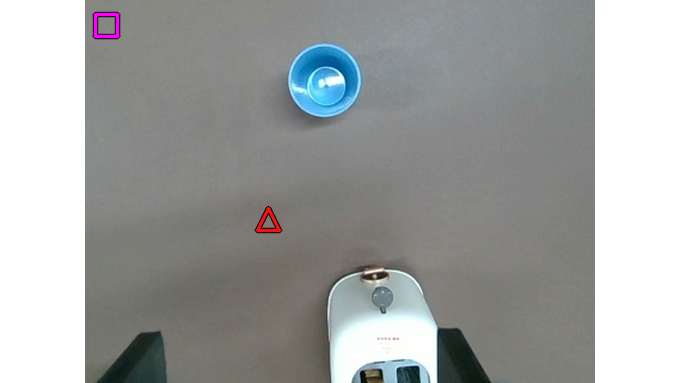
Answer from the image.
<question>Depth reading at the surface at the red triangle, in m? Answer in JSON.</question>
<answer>{"value_m": 0.661}</answer>
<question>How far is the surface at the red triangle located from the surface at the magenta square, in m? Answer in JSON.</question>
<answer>{"value_m": 0.348}</answer>
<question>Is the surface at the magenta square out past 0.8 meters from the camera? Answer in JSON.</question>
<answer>{"value": false}</answer>
